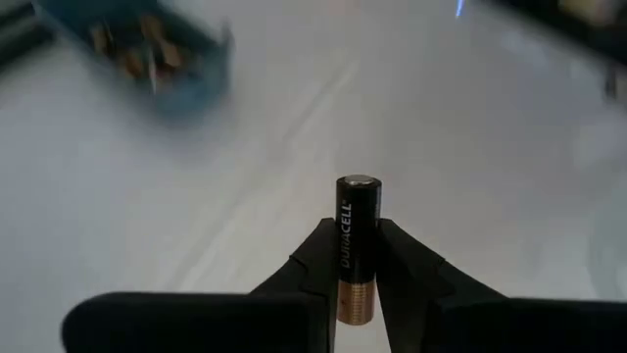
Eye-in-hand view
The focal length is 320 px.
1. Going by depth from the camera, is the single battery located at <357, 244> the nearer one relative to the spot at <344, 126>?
yes
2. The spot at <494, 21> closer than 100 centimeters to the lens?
yes
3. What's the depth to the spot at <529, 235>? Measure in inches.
12.8 inches
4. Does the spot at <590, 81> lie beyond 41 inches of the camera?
no
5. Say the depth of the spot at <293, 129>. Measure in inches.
13.0 inches
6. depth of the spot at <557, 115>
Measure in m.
0.415 meters
